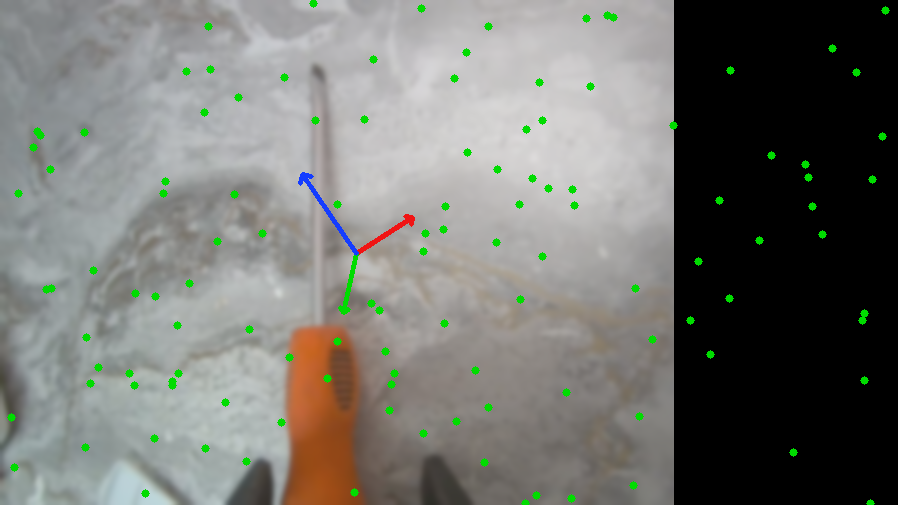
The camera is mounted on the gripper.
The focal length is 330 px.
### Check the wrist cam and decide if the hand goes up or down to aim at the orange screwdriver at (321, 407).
Shift up.

